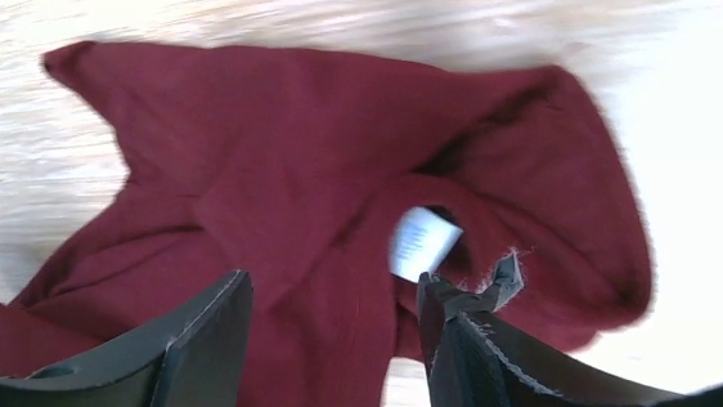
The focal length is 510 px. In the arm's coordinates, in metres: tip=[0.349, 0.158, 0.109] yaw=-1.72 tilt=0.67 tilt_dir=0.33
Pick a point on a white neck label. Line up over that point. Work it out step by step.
White neck label: pixel (422, 241)
Spot straight below the gripper: (386, 229)
Error right in the picture ≈ 0.015 m
Error up in the picture ≈ -0.004 m
Picture right, in the arm's axes = (cos(yaw), sin(yaw)) = (cos(-1.72), sin(-1.72)) = (-0.149, -0.989)
Picture up, in the arm's axes = (-sin(yaw), cos(yaw)) = (0.989, -0.149)
Move = error right × picture right + error up × picture up = 0.015 × (-0.149, -0.989) + (-0.004) × (0.989, -0.149) = (-0.006, -0.014) m
New position = tip + move = (0.349, 0.158) + (-0.006, -0.014) = (0.343, 0.144) m
Length of the move = √((-0.006)² + (-0.014)²) = 0.015 m
Lined up already (within 0.02 m)? 0.015 < 0.02, so yes
